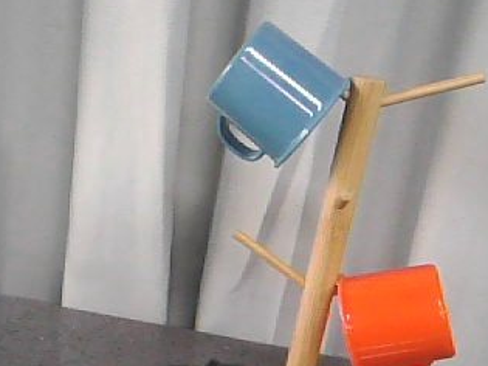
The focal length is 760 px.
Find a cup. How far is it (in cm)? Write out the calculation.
Location: (274, 90)
Endpoints: (228, 66), (309, 131)
Size in the image = √((309 − 228)² + (131 − 66)²) = 104 px
Actual size ≈ 6.5 cm
Depth = focal length × actual size ÷ size in the image = 760 × 6.5 ÷ 104 = 47.5 cm
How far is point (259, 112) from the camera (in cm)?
47.7
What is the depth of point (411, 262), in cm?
68.5
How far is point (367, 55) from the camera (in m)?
0.621
